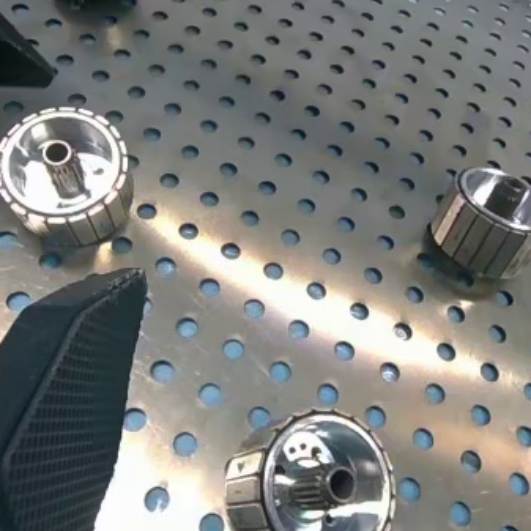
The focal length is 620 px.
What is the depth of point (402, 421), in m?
0.18
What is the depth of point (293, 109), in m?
0.25
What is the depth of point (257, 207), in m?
0.22
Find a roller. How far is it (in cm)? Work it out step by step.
Pixel: (314, 489)
Edge pixels: (226, 493), (394, 493)
Size in pixels = 394 - 226 = 168 px
Physical size ~ 4.0 cm
Distance from the camera = focal length * physical size / size in pixels = 620 * 4.0 / 168 = 14.8 cm
